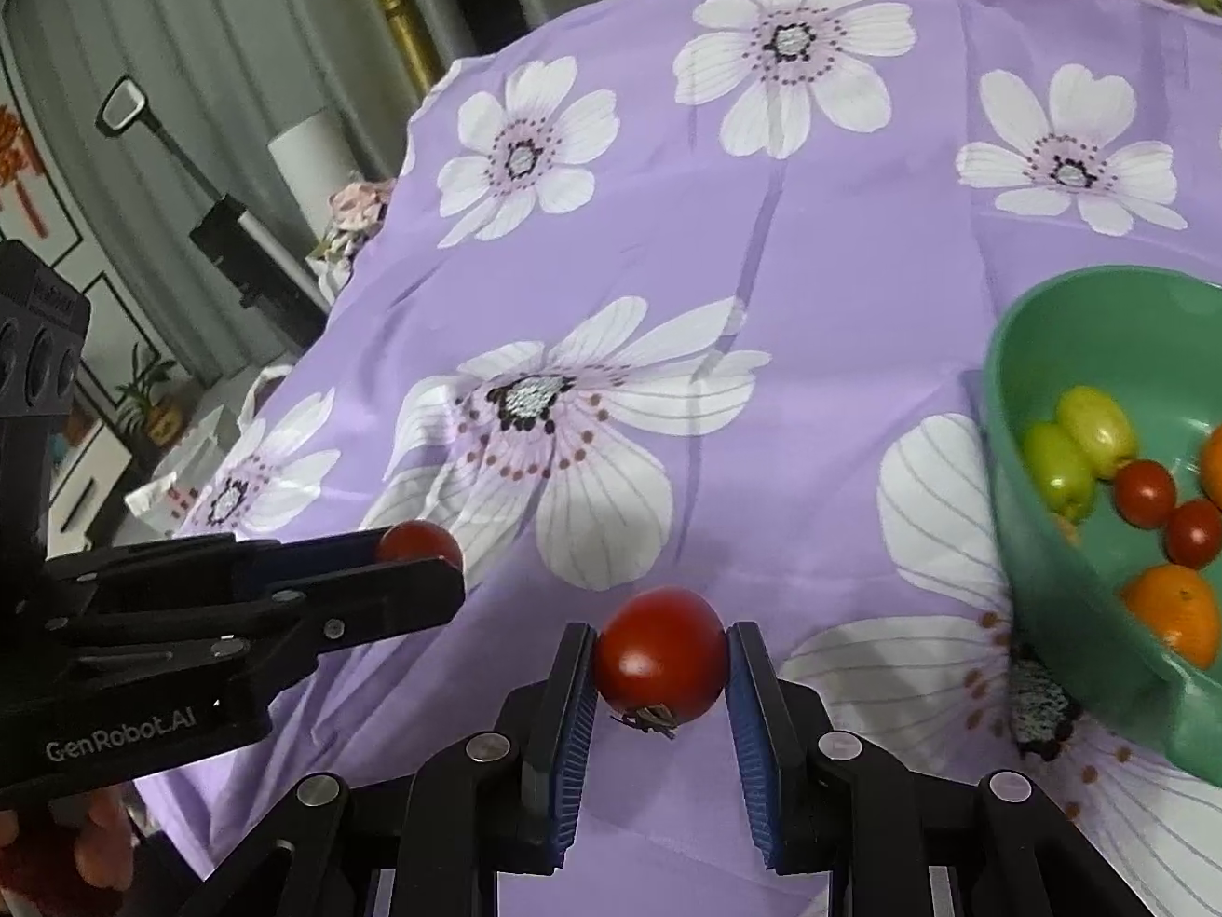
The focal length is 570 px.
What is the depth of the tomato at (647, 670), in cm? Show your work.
Real span ~ 2.8 cm
Edges: (605, 701), (719, 619)
Apparent span = sqrt((719 - 605)**2 + (701 - 619)**2) = 140 px
Depth = focal length * real span / apparent span = 570 * 2.8 / 140 = 11.4 cm
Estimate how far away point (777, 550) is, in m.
0.23
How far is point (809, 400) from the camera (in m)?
0.25
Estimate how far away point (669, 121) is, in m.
0.50
